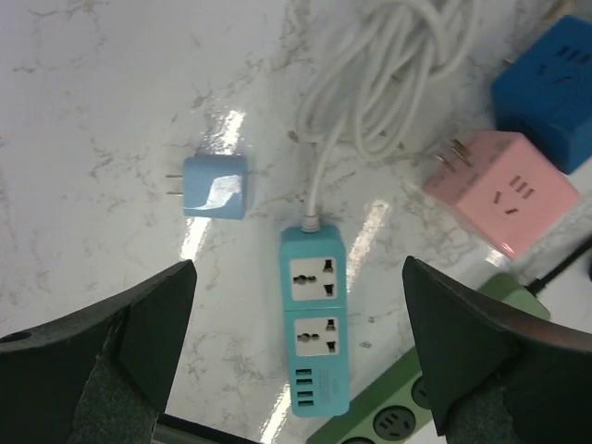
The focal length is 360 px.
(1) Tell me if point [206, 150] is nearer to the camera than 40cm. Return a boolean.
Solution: True
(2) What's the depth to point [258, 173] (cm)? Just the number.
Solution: 27.7
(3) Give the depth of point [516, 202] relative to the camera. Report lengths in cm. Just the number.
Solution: 22.4
